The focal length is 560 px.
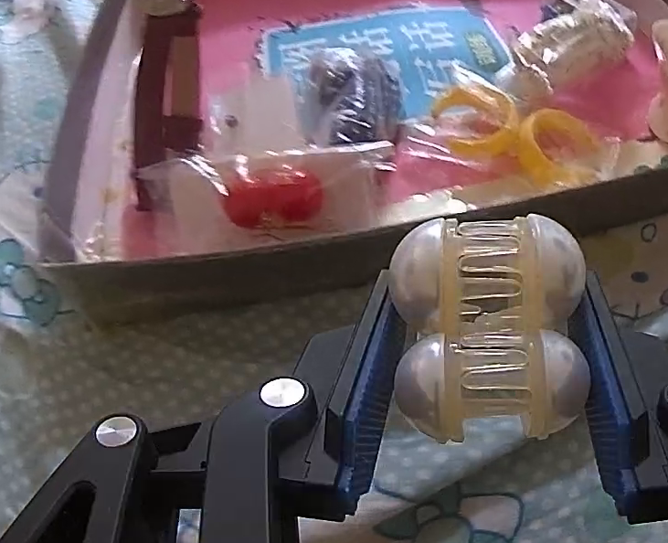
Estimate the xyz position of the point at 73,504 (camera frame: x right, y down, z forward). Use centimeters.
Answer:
(-3.9, 3.4, 7.0)

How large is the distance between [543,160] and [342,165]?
8.2cm

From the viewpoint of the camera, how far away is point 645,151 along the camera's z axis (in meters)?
0.220

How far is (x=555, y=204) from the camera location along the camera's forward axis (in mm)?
175

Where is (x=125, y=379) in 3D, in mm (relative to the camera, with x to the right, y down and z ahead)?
(-74, 40, 186)

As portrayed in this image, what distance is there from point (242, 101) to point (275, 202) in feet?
0.252

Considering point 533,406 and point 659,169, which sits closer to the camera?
point 533,406

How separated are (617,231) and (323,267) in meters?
0.117

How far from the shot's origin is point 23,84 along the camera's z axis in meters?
0.276

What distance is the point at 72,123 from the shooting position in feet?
0.694

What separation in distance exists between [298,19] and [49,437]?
237 millimetres

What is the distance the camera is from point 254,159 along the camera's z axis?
18.3cm

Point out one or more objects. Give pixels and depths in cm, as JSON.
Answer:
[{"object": "shallow cardboard box", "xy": [321, 253], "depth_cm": 17.2}, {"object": "pearl hair clip", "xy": [488, 331], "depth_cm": 9.3}, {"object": "brown strap", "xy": [165, 84], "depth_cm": 19.2}]

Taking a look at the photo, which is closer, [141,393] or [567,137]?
[141,393]

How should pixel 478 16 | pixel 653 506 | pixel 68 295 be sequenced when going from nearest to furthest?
pixel 653 506 → pixel 68 295 → pixel 478 16

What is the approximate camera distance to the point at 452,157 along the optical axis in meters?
0.222

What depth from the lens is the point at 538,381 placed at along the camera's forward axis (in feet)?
0.285

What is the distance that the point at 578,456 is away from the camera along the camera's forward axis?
0.517ft
